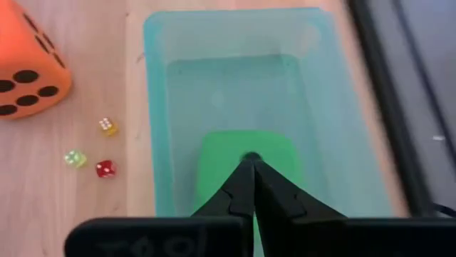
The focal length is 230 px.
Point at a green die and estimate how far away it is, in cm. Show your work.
Pixel: (75, 157)
Edges: (69, 152), (81, 165)
Size in the image = √((81 − 69)² + (165 − 152)²) = 18 px
Physical size ≈ 1.7 cm
Distance = focal length × physical size / size in the image = 230 × 1.7 / 18 = 21.7 cm
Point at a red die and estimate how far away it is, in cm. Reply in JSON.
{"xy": [105, 167], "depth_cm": 22.1}
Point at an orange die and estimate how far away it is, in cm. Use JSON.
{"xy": [35, 76], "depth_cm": 19.8}
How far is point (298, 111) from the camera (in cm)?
26.8
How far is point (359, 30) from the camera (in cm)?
30.3
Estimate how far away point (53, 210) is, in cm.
21.3
